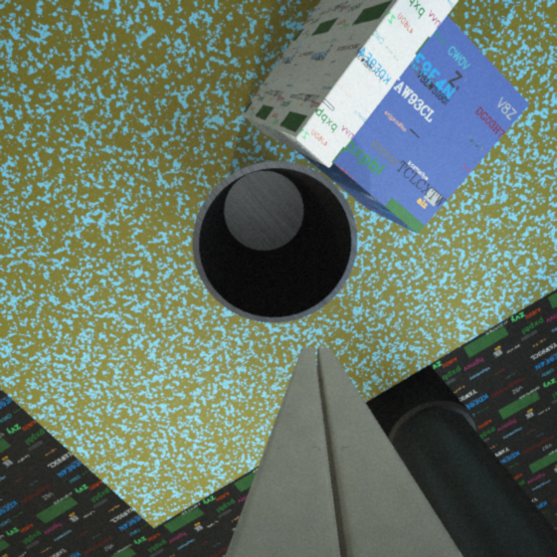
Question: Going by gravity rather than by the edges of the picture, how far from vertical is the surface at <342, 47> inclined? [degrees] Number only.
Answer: 14

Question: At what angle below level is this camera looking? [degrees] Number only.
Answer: 71

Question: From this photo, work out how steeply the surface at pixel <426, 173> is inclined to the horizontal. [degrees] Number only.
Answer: 0

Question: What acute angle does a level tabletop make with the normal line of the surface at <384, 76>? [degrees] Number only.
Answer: 76

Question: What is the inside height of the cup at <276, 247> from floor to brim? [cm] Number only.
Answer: 11.6

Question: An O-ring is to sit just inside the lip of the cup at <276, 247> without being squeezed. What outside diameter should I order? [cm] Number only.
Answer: 7.8

